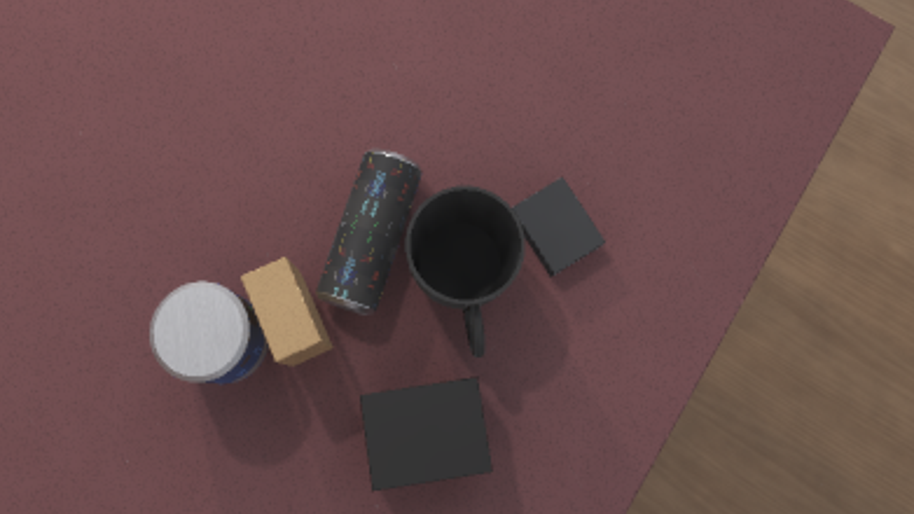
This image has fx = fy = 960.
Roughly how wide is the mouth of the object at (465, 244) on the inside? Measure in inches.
3.3
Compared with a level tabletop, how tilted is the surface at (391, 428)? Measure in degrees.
0
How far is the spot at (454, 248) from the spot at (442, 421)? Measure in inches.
6.3
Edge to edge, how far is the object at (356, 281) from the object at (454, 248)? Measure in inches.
0.5
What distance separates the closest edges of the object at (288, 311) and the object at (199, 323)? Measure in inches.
0.2
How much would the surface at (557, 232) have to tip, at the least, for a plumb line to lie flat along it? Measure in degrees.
90
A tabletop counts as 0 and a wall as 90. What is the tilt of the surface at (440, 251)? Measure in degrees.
0
